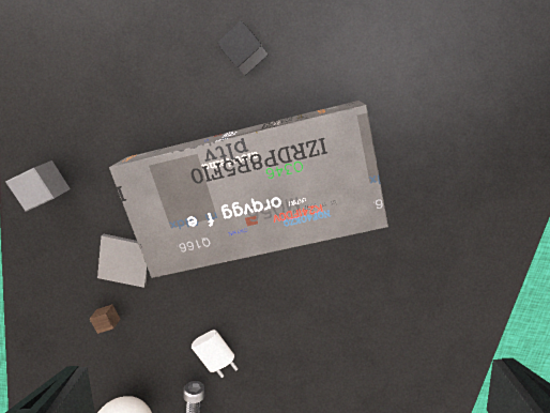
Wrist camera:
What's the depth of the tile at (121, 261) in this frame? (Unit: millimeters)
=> 441 millimeters
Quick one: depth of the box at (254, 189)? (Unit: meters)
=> 0.370 meters
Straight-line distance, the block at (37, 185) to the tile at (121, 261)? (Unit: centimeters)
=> 10.9 centimeters
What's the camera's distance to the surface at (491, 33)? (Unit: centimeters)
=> 36.0 centimeters
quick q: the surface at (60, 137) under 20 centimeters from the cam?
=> no
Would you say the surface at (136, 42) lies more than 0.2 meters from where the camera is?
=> yes
